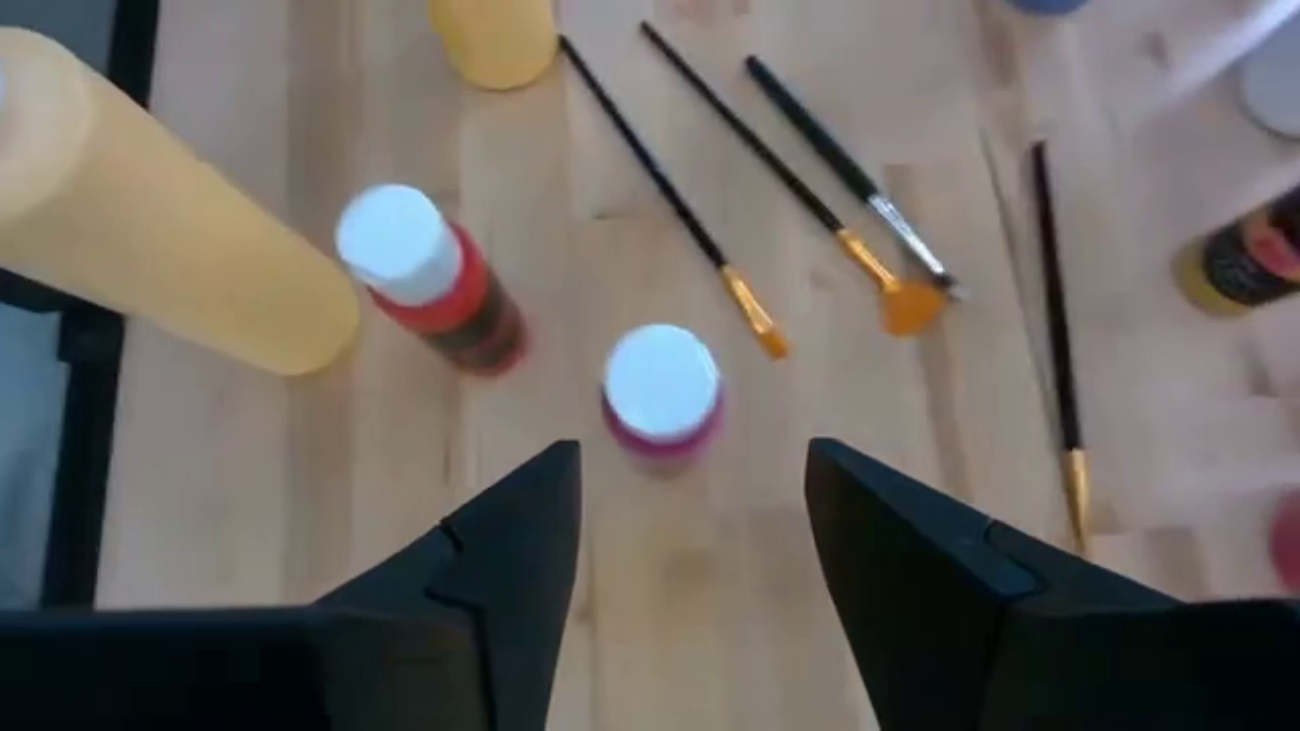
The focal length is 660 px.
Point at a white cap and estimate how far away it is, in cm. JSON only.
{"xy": [395, 236], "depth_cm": 16.7}
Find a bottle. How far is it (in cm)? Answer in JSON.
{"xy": [133, 232], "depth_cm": 15.9}
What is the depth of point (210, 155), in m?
0.287
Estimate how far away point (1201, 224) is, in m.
0.265
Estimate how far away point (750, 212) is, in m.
0.273
